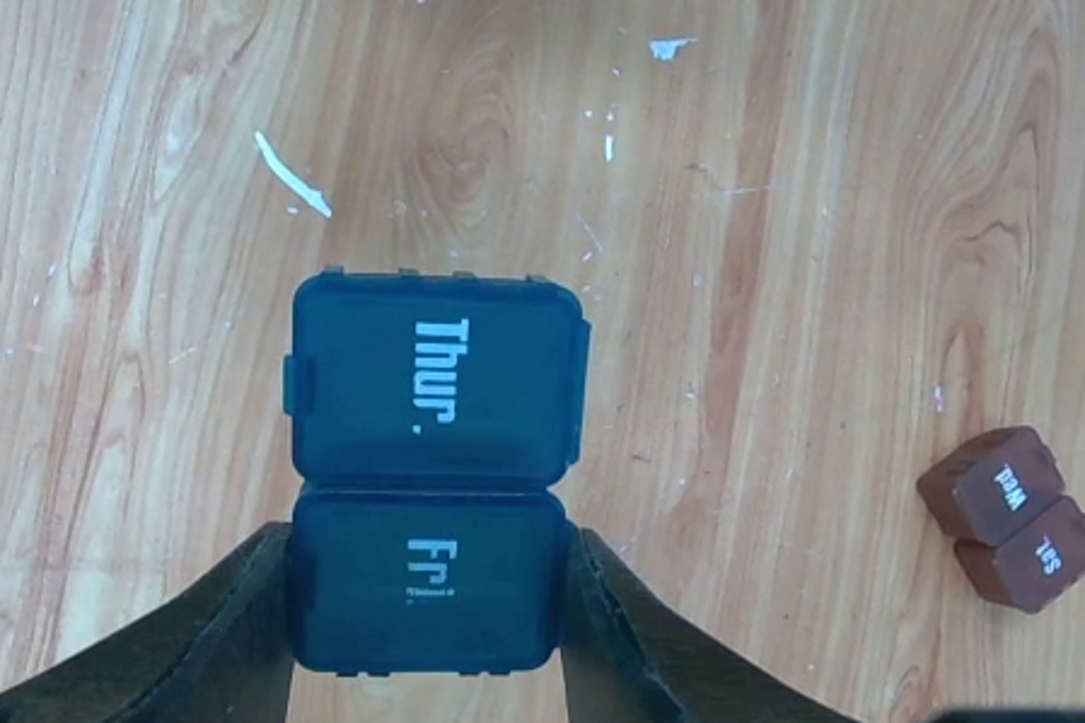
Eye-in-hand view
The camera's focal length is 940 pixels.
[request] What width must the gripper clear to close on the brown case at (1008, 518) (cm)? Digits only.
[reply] 4
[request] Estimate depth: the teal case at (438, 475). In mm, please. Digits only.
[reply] 130
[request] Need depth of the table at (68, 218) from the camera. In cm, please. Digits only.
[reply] 28
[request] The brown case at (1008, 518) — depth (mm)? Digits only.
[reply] 321
